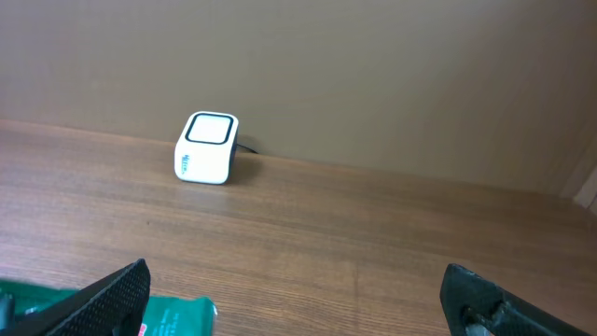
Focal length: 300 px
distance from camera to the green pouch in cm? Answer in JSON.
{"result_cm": 27.3}
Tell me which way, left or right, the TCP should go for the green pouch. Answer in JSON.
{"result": "left"}
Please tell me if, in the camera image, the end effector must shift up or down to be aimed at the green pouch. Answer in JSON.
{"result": "down"}
